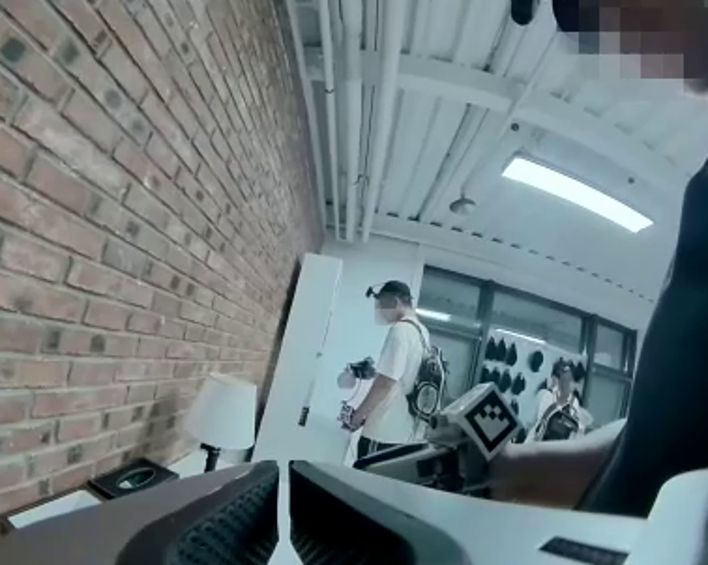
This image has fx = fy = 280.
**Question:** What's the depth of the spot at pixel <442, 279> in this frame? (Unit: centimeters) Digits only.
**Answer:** 372

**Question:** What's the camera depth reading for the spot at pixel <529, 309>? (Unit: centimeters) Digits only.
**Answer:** 380

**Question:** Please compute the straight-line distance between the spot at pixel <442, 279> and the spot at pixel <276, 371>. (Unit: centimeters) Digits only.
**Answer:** 261

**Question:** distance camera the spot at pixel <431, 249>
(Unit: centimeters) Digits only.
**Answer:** 347

